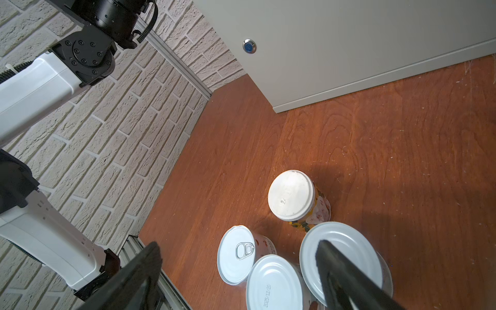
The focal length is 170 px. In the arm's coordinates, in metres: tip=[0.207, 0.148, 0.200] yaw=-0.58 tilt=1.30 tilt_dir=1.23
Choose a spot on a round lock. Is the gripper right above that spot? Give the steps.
Round lock: pixel (248, 46)
Spot straight below the gripper: (345, 288)
Offset right in the image: about 0.011 m, ignoring height (the point only appears left of the landing spot because of the viewpoint)
Offset up in the image: about 0.335 m
Image right, in the arm's axes = (cos(yaw), sin(yaw)) = (cos(-0.58), sin(-0.58)) = (0.836, -0.548)
Image up, in the arm's axes = (-sin(yaw), cos(yaw)) = (0.548, 0.836)
Move = offset right * image right + offset up * image up = 0.011 * (0.836, -0.548) + 0.335 * (0.548, 0.836) = (0.193, 0.274) m
Target = tip + move = (0.207, 0.148) + (0.193, 0.274) = (0.400, 0.422) m
Length of the move = sqrt(0.193^2 + 0.274^2) = 0.335 m
Lined up (within 0.02 m)? 0.335 >= 0.02, so no
